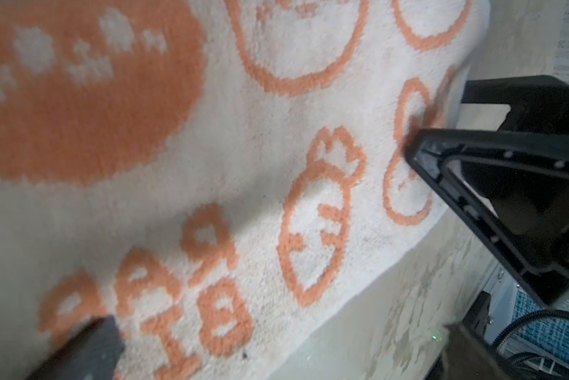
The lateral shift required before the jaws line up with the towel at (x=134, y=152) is 3.3 cm left.
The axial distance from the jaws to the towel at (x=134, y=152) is 1.2 cm.
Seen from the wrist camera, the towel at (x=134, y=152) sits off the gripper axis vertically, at 4.9 cm up.
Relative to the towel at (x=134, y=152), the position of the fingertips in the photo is lower.
